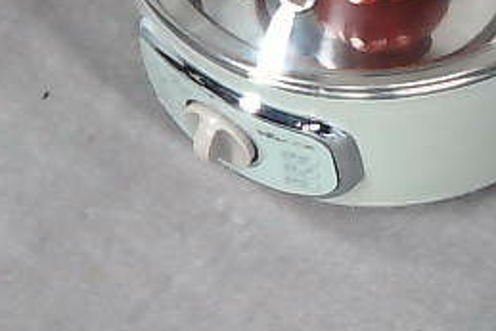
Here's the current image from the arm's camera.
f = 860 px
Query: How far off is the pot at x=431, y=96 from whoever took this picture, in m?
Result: 0.329 m.
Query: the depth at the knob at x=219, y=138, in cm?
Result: 39.0 cm.
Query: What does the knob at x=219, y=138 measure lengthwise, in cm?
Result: 3.6 cm.
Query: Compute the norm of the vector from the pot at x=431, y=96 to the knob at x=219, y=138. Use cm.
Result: 9.9 cm.
